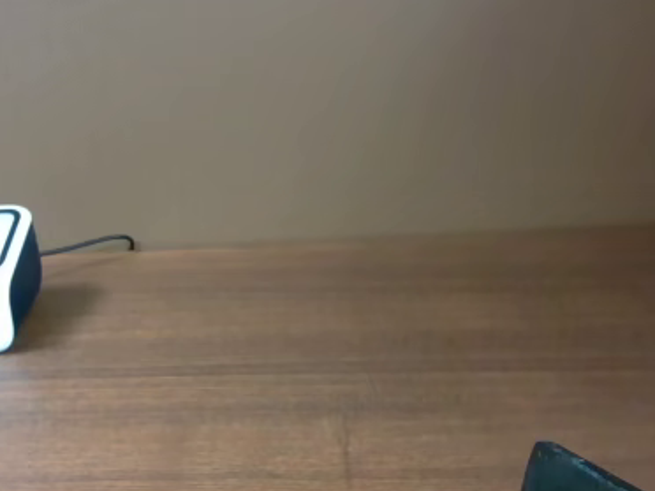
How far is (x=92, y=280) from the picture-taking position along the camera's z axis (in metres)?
0.556

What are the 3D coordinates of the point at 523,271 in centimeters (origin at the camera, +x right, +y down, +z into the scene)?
(18.7, 2.6, 58.2)

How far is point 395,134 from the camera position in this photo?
612 mm

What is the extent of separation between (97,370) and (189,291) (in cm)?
13.4

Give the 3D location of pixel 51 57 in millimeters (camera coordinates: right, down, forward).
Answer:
(-268, -185, 528)

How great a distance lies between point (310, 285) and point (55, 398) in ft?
0.824

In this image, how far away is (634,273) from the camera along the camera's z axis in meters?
0.582

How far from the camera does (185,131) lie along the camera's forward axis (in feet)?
1.894

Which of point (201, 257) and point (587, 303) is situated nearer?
point (587, 303)

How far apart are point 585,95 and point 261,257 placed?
1.213 ft

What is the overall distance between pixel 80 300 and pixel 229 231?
0.597 feet

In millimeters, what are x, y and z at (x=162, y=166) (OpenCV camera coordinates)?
(-175, -84, 590)

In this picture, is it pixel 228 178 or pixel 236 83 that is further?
pixel 228 178

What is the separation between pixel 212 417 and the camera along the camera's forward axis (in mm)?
375

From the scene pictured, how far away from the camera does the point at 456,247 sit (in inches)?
24.91

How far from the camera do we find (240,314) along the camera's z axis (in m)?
0.499

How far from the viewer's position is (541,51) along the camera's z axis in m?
0.598

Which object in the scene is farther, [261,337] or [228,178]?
[228,178]

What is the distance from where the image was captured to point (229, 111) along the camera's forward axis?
576 mm

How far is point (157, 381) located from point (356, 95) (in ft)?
1.131

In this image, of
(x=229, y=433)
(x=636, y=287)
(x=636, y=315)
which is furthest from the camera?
(x=636, y=287)

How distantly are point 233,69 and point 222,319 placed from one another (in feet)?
0.813

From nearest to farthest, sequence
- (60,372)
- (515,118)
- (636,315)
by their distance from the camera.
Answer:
(60,372) < (636,315) < (515,118)
